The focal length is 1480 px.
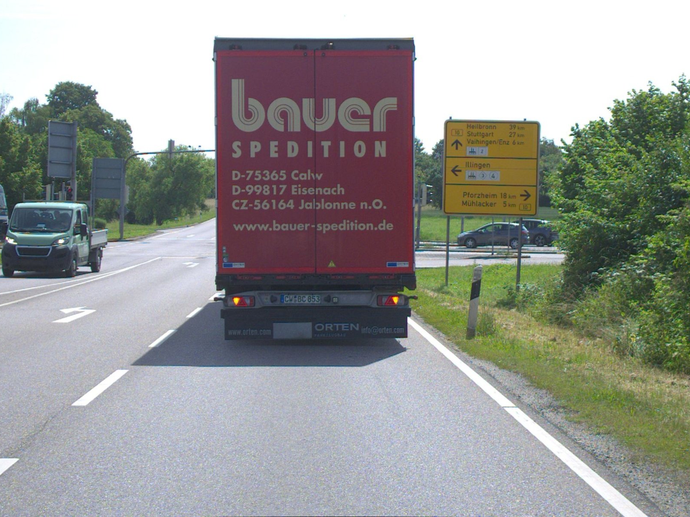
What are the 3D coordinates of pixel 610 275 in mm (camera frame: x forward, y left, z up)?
(28659, -5126, -323)

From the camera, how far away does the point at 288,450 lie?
398 inches

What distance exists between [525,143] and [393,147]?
20.9 m

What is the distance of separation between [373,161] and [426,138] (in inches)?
28.3

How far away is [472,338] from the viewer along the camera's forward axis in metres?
20.1

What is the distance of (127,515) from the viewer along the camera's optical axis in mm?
7873

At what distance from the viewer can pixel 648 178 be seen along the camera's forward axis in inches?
1157

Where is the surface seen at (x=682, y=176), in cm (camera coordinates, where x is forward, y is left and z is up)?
(2540, -579, 140)

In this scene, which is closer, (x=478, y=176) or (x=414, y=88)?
(x=414, y=88)

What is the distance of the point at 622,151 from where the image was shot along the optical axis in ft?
114

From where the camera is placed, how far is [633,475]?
30.9ft

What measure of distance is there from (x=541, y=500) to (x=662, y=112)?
89.6 ft

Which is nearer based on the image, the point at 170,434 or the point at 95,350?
the point at 170,434

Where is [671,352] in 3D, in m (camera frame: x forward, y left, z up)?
(20.29, -4.47, -1.28)

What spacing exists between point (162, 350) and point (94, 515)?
10434mm

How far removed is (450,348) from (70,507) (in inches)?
441

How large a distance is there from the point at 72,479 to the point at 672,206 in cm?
1842

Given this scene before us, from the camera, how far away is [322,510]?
320 inches

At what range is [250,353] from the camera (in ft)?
58.7

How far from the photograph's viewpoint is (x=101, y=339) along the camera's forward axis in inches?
761

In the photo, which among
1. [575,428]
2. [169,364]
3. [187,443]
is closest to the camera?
[187,443]

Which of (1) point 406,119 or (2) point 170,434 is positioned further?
(1) point 406,119

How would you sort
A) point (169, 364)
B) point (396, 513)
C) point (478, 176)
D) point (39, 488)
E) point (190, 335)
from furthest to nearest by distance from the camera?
point (478, 176) → point (190, 335) → point (169, 364) → point (39, 488) → point (396, 513)
